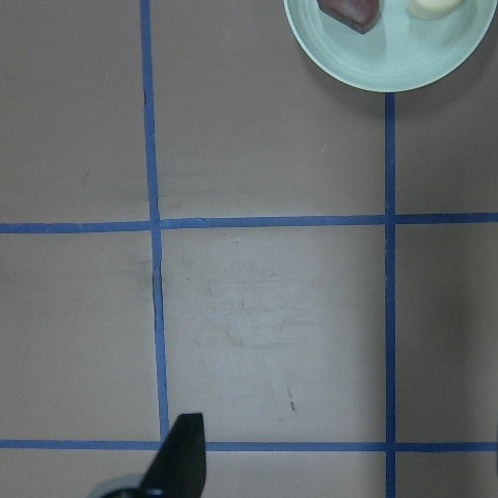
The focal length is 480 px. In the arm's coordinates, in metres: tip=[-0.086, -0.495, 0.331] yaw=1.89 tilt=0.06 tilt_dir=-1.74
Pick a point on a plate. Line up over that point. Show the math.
Plate: pixel (391, 57)
Going straight down, the gripper lands at: (341, 282)
Error right in the picture ≈ 0.050 m
Error up in the picture ≈ 0.221 m
Picture right, in the arm's axes = (cos(yaw), sin(yaw)) = (cos(1.89), sin(1.89)) = (-0.314, 0.949)
Picture up, in the arm's axes = (-sin(yaw), cos(yaw)) = (-0.949, -0.314)
Move = error right × picture right + error up × picture up = 0.050 × (-0.314, 0.949) + 0.221 × (-0.949, -0.314) = (-0.225, -0.022) m
Target = tip + move = (-0.086, -0.495) + (-0.225, -0.022) = (-0.311, -0.517) m
Distance to move = √((-0.225)² + (-0.022)²) = 0.226 m
Already lined up (within 0.02 m)? 0.226 ≥ 0.02, so no
